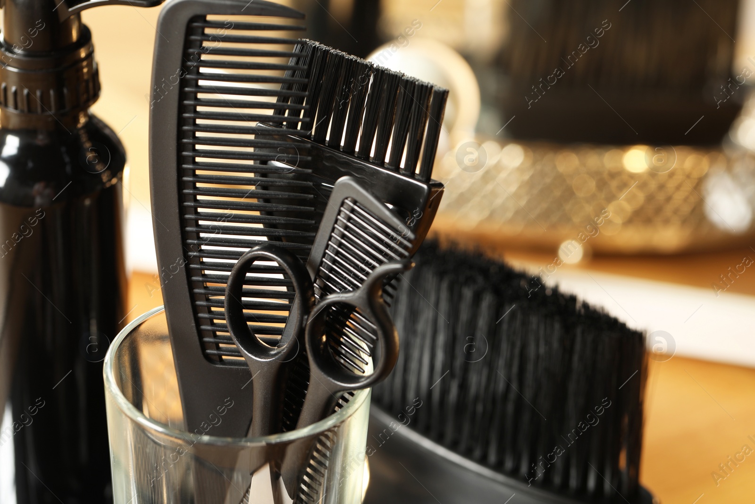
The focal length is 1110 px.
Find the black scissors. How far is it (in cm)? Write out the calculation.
Position in the image: (308, 336)
Endpoints: (249, 435), (405, 260)
Size in pixels = sqrt((405 - 249)**2 + (435 - 260)**2) = 234 px
Real size ~ 6.7 cm
Distance from the camera = focal length * real size / size in pixels = 1110 * 6.7 / 234 = 31.8 cm
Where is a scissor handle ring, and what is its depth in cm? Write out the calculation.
Position in the image: (376, 317)
Endpoints: (331, 387), (391, 263)
Size in pixels = sqrt((391 - 331)**2 + (387 - 263)**2) = 138 px
Real size ~ 3.7 cm
Distance from the camera = focal length * real size / size in pixels = 1110 * 3.7 / 138 = 29.8 cm
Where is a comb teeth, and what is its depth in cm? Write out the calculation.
Position in the image: (241, 171)
Endpoints: (239, 361), (245, 22)
Size in pixels = sqrt((245 - 239)**2 + (361 - 22)**2) = 339 px
Real size ~ 10.4 cm
Distance from the camera = focal length * real size / size in pixels = 1110 * 10.4 / 339 = 34.1 cm
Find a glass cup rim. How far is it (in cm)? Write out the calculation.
Position in the image: (205, 438)
Endpoints: (105, 379), (345, 419)
Size in pixels = sqrt((345 - 105)**2 + (419 - 379)**2) = 243 px
Real size ~ 7.0 cm
Distance from the camera = focal length * real size / size in pixels = 1110 * 7.0 / 243 = 32.0 cm
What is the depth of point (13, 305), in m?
0.364
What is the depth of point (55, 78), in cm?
35.2
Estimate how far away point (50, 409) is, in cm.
37.8
